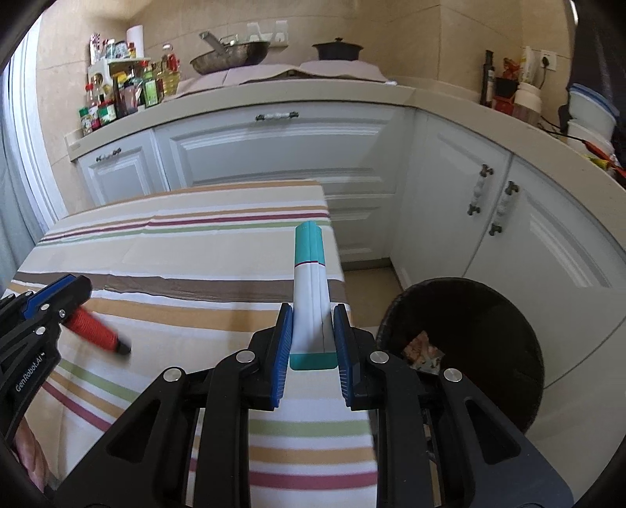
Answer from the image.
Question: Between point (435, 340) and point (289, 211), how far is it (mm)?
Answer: 333 millimeters

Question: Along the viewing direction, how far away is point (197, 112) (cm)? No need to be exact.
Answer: 54 centimeters

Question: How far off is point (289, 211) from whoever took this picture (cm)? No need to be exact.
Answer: 34 centimeters

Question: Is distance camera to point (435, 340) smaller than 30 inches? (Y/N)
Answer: Y

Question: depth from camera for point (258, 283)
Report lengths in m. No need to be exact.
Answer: 0.24 meters

